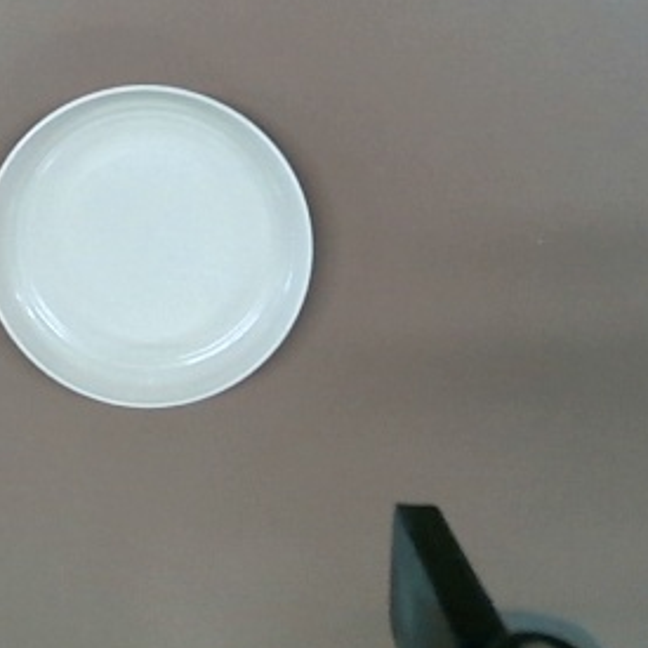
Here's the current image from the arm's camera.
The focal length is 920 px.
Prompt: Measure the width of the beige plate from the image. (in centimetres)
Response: About 19.9 centimetres across.

